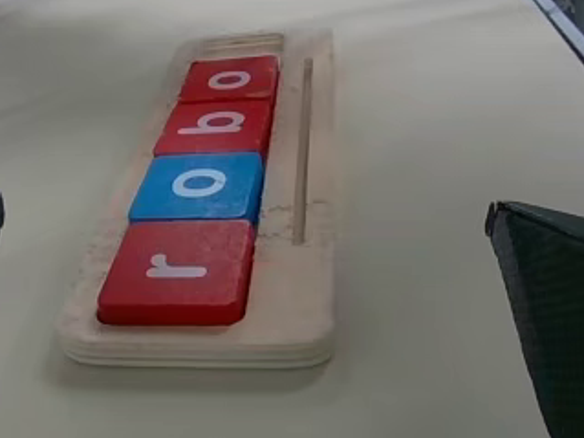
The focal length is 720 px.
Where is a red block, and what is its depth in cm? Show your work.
Pixel: (178, 273)
Edge pixels: (108, 273), (249, 273)
Apparent span = 249 − 108 = 141 px
Real span ≈ 3.0 cm
Distance = focal length × real span / apparent span = 720 × 3.0 / 141 = 15.3 cm
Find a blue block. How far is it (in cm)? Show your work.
Pixel: (218, 184)
Edge pixels: (141, 186), (260, 186)
Apparent span = 260 − 141 = 119 px
Real span ≈ 3.0 cm
Distance = focal length × real span / apparent span = 720 × 3.0 / 119 = 18.2 cm
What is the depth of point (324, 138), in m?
0.195
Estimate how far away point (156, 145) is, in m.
0.199
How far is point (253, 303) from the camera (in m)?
0.146
